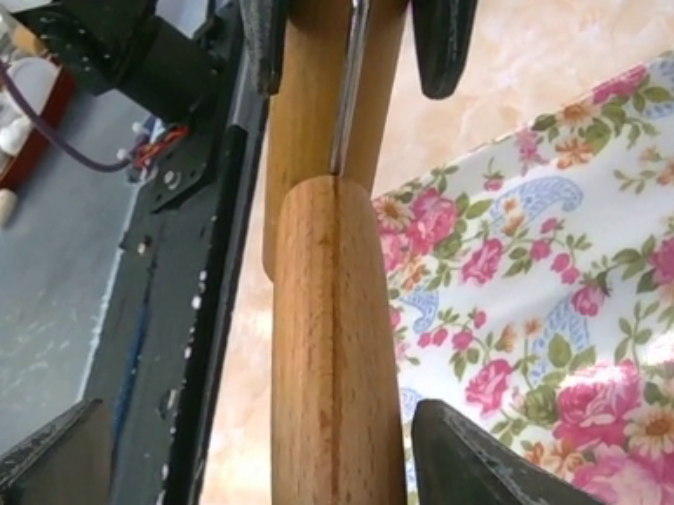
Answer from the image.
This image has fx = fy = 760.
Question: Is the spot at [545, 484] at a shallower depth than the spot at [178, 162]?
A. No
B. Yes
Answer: B

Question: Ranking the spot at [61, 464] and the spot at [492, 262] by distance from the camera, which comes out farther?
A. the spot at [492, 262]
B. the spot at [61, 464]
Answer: A

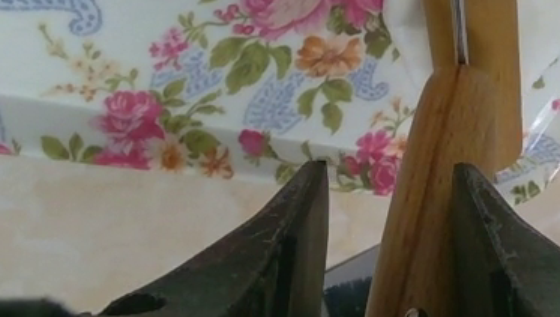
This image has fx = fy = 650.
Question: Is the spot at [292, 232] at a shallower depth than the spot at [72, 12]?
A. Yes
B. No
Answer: A

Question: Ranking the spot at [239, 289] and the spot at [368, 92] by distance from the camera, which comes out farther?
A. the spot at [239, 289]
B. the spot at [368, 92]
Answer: B

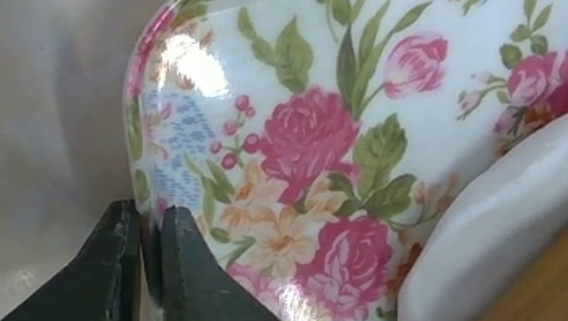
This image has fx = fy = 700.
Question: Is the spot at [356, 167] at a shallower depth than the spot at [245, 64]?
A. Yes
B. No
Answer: B

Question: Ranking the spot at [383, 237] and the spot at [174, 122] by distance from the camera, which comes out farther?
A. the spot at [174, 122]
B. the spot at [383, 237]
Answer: B

